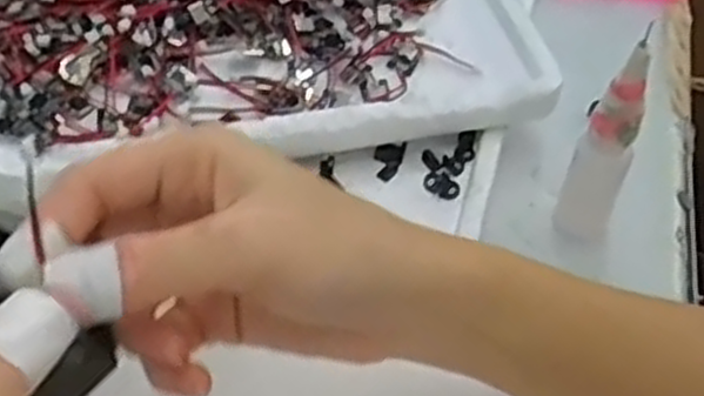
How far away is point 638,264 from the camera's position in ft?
1.315

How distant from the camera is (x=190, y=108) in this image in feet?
1.276

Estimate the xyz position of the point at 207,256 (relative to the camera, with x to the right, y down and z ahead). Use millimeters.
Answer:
(-37, 16, 237)

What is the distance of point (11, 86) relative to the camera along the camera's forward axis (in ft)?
1.292

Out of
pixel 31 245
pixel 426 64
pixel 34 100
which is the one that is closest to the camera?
pixel 31 245

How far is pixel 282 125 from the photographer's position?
0.381m

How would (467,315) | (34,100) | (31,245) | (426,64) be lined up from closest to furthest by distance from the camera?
1. (31,245)
2. (467,315)
3. (34,100)
4. (426,64)

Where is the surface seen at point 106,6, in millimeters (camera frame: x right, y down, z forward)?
(-108, -84, 420)

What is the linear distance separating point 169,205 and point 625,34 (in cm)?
33.4

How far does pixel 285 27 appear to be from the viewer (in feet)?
1.386

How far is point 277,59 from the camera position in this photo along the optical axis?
417 millimetres

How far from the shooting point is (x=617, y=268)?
0.403 m

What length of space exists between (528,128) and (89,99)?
0.688 feet

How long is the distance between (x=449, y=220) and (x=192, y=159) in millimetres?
162

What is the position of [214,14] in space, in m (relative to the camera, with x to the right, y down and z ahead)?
(-0.061, -0.082, 0.421)

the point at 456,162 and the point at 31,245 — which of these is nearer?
the point at 31,245

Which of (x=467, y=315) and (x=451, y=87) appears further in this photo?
(x=451, y=87)

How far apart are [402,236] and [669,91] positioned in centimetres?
27.2

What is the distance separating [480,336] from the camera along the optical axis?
0.275m

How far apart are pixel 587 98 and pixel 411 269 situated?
0.821 feet

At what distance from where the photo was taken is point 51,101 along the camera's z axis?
1.261ft

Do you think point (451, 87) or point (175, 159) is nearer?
point (175, 159)

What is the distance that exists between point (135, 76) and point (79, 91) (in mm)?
24
